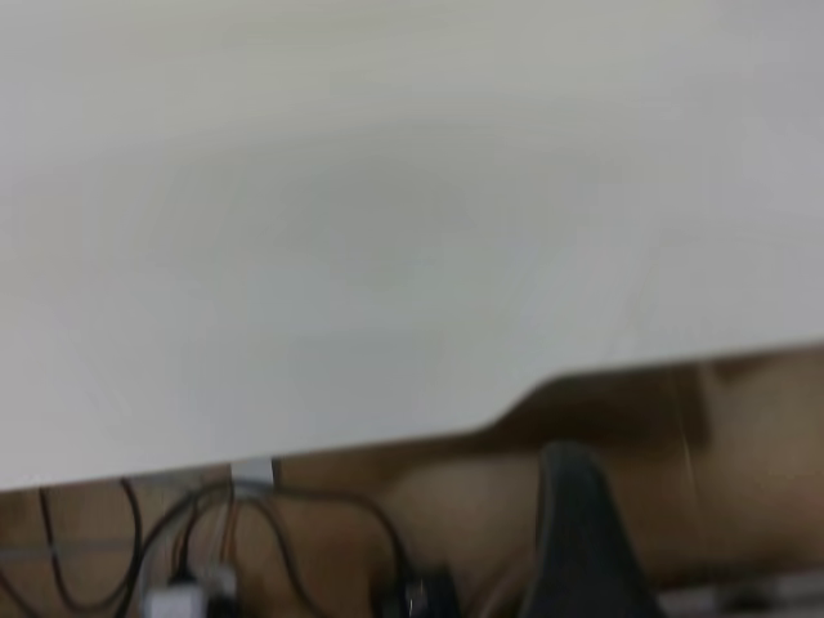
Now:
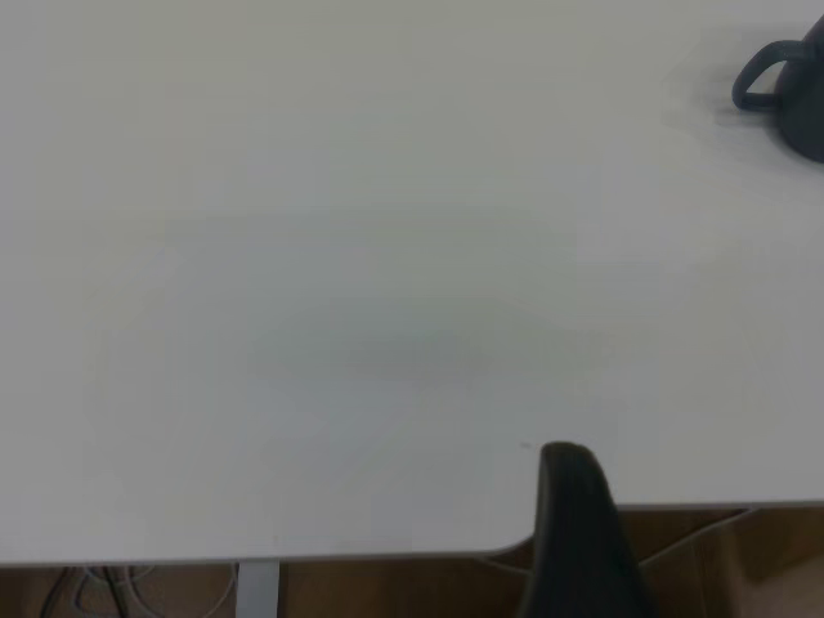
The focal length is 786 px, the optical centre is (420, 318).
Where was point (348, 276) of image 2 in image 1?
[288, 147]
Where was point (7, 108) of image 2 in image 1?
out of view
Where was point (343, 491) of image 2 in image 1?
[310, 382]
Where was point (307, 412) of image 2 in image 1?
[262, 304]
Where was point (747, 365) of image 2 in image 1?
[723, 206]
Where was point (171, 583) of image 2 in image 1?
hidden
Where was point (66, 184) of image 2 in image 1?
out of view
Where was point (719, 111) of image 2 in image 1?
out of view
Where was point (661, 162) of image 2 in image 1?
out of view
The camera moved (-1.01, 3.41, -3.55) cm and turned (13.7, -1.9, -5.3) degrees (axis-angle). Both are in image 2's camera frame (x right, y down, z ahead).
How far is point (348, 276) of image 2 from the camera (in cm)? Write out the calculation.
Same point in image 1: (288, 147)
Lens distortion: small
With the camera's turn undone = (288, 147) rotated by (-13.7, 1.9, 5.3) degrees = (325, 328)
Disparity in y = 328 − 276 = 52 px
Pixels from centre = 328 − 318 = 10 px
Depth = (focal length × move down − pixels from centre × move ahead) / disparity = (786 × 3.41 − 10 × (-3.55)) / 52 = (2680.26 − (-35.5)) / 52 = 2715.76 / 52 = 52.2 cm
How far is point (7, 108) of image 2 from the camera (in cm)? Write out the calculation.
Same point in image 1: out of view, so can't triangulate
Depth ≈ 56.8 cm
